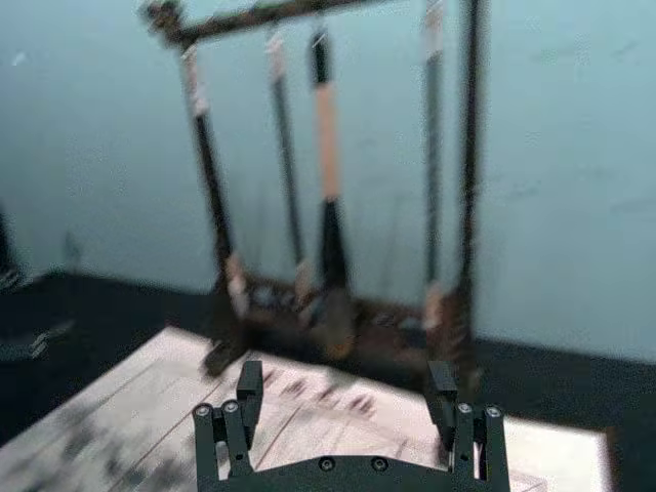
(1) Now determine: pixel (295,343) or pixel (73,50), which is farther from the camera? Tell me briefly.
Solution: Between pixel (295,343) and pixel (73,50), the more distant from the lens is pixel (73,50).
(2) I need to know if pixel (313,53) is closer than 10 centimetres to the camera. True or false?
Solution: False.
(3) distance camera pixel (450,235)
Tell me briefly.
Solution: Pixel (450,235) lies at roughly 42.5 centimetres from the camera.
